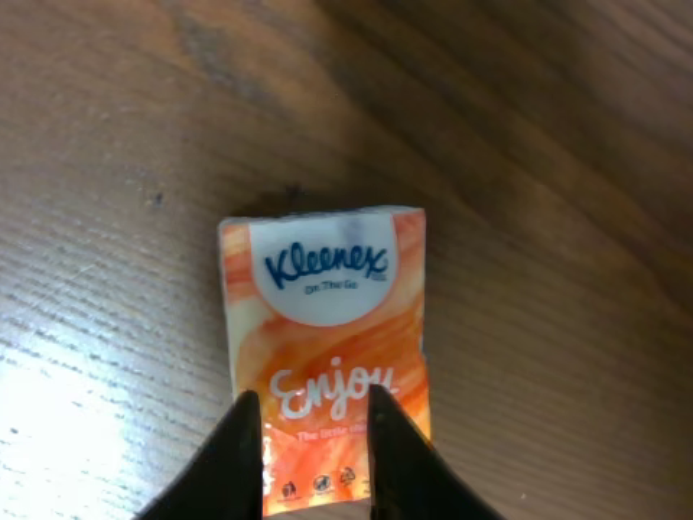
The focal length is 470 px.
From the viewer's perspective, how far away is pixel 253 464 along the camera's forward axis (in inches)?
3.15

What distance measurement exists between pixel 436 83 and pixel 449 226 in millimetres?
44

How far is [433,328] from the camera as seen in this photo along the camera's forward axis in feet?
0.496

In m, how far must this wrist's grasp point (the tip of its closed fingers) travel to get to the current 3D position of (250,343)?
0.024

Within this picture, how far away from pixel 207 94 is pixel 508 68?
9.3 centimetres

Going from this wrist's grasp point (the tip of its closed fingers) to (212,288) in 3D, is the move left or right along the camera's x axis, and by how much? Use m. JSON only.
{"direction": "left", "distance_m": 0.029}

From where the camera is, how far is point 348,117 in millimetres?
137

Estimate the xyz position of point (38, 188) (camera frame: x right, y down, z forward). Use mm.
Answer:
(-81, -19, 116)

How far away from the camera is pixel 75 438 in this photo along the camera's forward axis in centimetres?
12.4

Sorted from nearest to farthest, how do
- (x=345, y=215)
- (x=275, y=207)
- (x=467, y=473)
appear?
(x=345, y=215) → (x=275, y=207) → (x=467, y=473)

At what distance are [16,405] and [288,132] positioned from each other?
0.106 m

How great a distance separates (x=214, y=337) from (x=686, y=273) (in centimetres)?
16.5

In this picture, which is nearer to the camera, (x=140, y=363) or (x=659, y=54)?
(x=140, y=363)

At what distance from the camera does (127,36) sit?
11.9 centimetres

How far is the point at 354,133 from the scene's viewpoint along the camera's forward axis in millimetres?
138

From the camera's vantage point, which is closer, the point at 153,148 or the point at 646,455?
the point at 153,148

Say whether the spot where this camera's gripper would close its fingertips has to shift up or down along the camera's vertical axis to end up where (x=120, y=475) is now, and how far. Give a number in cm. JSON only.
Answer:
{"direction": "down", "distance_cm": 2.8}

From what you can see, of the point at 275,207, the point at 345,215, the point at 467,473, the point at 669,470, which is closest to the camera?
the point at 345,215

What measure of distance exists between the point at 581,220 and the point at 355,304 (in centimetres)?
9.4

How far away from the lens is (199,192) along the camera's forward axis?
12.8 centimetres

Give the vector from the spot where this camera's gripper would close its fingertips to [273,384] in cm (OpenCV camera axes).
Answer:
(-0.8, -0.6, 1.3)

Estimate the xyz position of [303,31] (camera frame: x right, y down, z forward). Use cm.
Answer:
(-1.2, -6.5, 13.2)

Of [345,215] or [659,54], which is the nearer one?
[345,215]

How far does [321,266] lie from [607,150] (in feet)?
0.371

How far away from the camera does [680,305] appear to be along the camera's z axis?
177 millimetres

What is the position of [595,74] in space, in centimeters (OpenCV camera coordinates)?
(8.1, -6.0, 15.9)

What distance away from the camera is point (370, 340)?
11.4 cm
